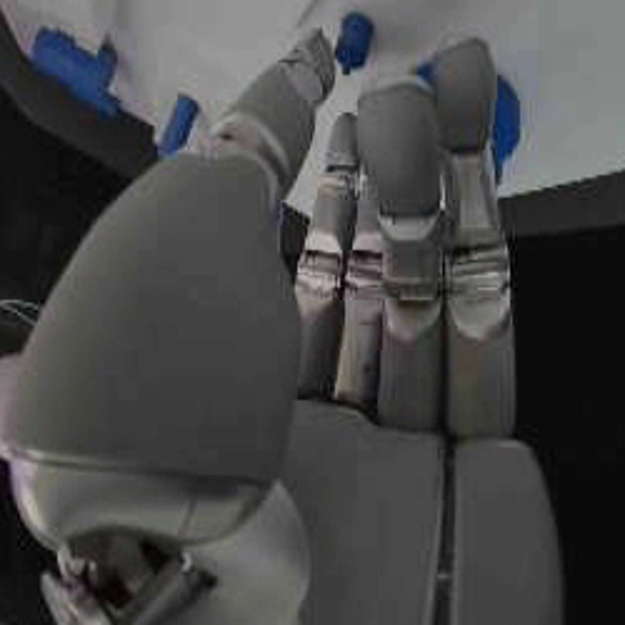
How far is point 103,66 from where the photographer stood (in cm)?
17.8

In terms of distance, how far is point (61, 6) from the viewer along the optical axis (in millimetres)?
133

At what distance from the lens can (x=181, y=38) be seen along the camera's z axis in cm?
14.7

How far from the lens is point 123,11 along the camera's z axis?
0.14m

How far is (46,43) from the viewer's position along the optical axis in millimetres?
155

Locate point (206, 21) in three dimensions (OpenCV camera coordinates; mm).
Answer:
(-50, -111, 131)

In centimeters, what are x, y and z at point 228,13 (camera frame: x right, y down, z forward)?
(-3.6, -10.6, 12.3)

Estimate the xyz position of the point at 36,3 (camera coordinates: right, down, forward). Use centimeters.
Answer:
(-18.2, -15.3, 13.3)

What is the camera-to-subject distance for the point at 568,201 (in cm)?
18.7

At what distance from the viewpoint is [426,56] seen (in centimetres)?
12.0

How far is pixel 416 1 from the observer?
3.84 inches

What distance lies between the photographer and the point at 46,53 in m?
0.16
